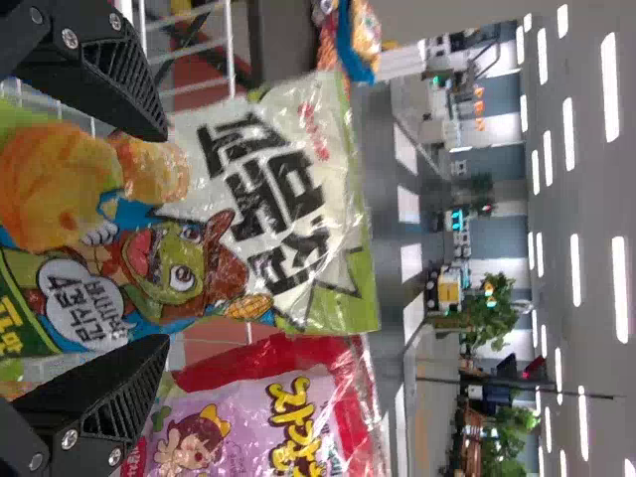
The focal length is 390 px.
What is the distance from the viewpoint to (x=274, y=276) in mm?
216

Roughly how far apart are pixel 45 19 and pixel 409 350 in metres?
5.873

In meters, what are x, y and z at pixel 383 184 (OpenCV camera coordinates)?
(0.763, -0.654, 4.937)

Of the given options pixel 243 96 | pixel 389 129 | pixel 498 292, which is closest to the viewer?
pixel 243 96

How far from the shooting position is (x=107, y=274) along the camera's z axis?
202mm

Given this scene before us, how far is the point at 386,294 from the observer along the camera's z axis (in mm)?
4796

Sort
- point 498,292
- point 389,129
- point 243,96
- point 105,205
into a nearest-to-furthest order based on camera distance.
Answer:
point 105,205
point 243,96
point 389,129
point 498,292

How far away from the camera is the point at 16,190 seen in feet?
0.621

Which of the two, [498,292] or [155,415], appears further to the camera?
[498,292]

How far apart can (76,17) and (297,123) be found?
0.467ft

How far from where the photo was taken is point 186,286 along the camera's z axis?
0.677 ft

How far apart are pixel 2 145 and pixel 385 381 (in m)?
4.816

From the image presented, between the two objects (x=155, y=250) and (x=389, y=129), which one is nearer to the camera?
(x=155, y=250)

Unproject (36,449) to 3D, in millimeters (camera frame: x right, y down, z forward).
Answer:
(-60, 45, 82)

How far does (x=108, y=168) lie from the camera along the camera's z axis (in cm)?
19.3

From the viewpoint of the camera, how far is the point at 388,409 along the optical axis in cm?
459.4

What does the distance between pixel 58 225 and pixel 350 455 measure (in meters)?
0.204

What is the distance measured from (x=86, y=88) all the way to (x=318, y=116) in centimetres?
14.6

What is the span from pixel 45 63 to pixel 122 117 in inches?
1.31

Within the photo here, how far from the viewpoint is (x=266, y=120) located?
0.756 feet

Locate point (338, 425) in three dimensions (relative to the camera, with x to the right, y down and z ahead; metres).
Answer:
(0.009, 0.111, 0.228)

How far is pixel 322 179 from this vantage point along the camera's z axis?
22.7 centimetres
